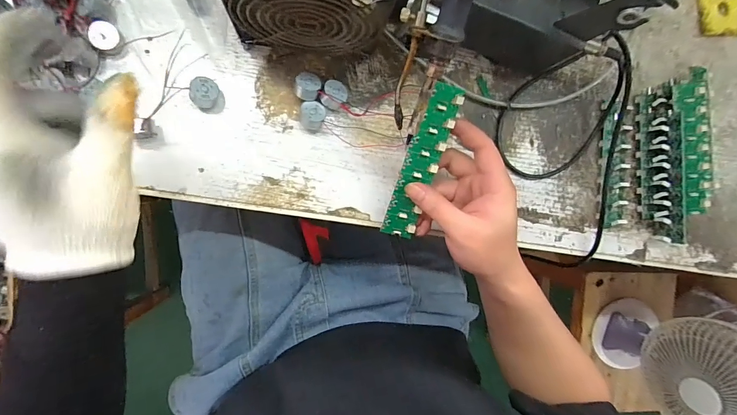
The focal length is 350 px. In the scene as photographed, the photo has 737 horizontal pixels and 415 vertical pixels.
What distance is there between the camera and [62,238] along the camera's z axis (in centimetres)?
17.6

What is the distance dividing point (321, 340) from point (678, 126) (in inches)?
17.96

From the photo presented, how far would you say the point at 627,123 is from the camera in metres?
0.390

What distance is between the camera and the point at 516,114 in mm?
373

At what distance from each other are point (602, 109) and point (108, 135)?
1.462ft

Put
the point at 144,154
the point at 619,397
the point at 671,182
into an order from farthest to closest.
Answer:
the point at 619,397 > the point at 671,182 > the point at 144,154

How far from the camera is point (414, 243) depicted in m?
0.483

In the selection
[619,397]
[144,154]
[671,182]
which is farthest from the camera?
[619,397]

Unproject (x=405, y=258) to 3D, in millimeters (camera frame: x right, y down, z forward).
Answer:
(49, 69, 477)

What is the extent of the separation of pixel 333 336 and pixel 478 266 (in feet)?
0.722

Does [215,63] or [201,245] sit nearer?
[215,63]

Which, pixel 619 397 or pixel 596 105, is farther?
pixel 619 397

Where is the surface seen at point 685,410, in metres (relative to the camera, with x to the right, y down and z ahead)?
(0.505, 0.324, 0.580)

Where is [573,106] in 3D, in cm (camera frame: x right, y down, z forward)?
(21.8, -10.8, 38.5)

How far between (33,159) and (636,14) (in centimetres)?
38.7

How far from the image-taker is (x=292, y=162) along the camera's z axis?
333mm

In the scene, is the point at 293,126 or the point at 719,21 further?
the point at 719,21

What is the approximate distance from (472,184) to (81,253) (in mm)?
287

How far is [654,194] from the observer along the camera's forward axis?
39.0 centimetres

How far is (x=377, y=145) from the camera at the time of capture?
0.348 m

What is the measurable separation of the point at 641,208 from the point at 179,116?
48.3 cm

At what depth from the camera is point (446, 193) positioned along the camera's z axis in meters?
0.336

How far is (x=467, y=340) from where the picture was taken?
558mm
